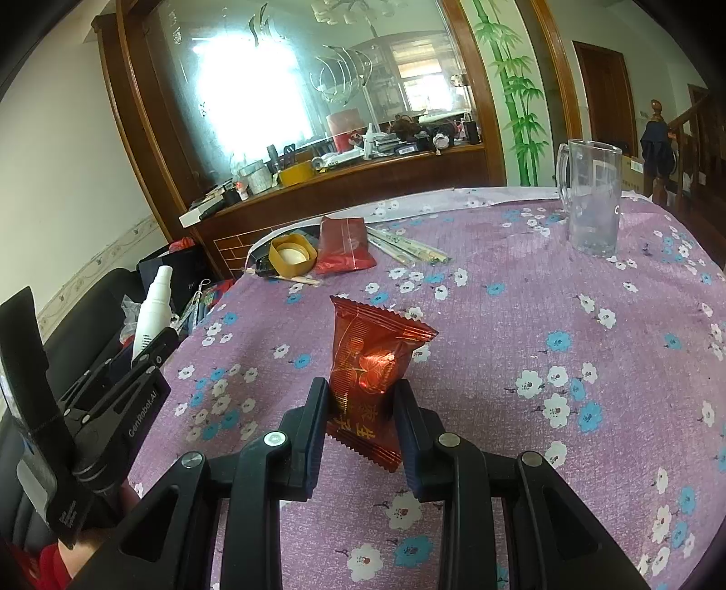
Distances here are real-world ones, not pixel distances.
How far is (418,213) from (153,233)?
5.165ft

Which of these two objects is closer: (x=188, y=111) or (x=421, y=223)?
(x=421, y=223)

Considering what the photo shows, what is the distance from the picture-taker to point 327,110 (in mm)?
737

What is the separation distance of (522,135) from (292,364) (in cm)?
88.5

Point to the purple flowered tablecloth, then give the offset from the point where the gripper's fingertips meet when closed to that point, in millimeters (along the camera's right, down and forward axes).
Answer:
[521,317], offset (158, -32, 109)

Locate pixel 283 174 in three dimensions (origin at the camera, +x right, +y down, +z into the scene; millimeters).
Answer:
(-224, -420, 741)

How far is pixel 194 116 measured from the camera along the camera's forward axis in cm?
87.2

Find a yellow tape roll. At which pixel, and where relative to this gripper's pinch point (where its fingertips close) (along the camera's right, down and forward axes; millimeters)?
(292,256), offset (-104, -127, 294)

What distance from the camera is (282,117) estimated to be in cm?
79.1

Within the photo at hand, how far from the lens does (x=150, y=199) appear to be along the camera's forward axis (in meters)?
1.035

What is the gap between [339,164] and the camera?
29.08 inches

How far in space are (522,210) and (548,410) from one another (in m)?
0.391

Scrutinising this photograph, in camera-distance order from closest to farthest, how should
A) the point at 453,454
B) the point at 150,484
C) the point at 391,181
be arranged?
the point at 453,454, the point at 150,484, the point at 391,181

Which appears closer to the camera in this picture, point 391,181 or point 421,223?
point 421,223

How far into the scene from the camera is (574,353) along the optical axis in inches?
7.33

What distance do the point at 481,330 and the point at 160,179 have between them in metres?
1.574

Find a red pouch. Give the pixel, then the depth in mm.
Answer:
(344,245), 415 mm

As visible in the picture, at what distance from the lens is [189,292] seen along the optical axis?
1083 mm

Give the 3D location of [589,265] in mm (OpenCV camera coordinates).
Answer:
(291, -61, 257)

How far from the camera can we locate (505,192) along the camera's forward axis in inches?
17.86

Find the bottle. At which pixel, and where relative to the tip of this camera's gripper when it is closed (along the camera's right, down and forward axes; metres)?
(151,312), offset (-0.169, -0.037, 0.052)

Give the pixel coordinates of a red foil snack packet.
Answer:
(372, 358)

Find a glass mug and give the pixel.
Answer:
[590, 194]
